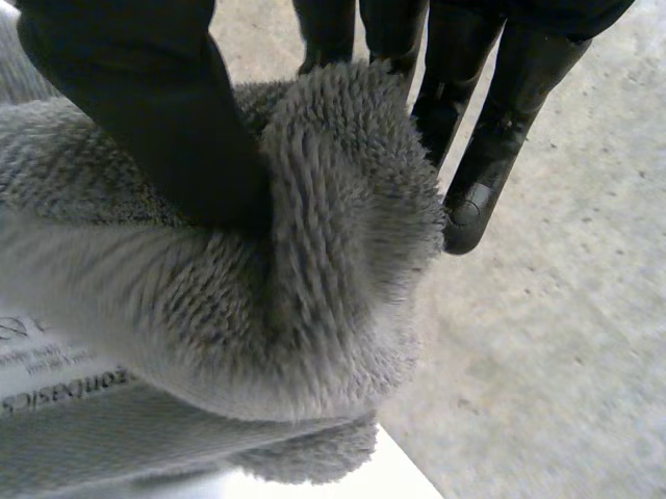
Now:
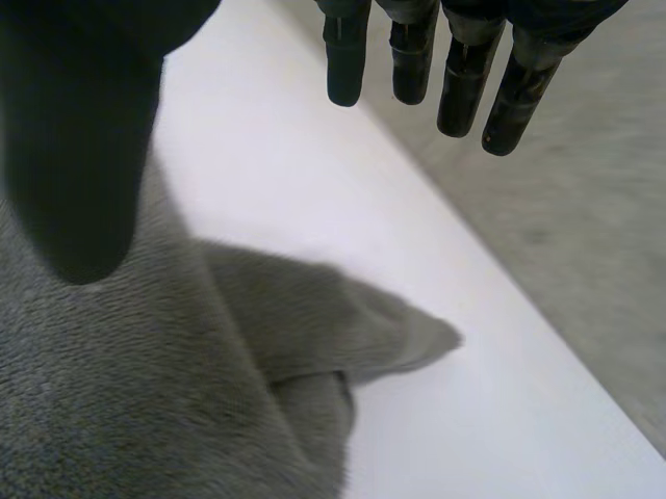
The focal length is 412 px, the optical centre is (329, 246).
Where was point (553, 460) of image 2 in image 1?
out of view
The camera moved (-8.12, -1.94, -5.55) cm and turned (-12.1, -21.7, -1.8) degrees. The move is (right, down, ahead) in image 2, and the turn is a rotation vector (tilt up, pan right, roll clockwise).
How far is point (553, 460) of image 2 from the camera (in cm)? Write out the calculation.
In image 1: out of view, so can't triangulate
Depth: about 46.3 cm
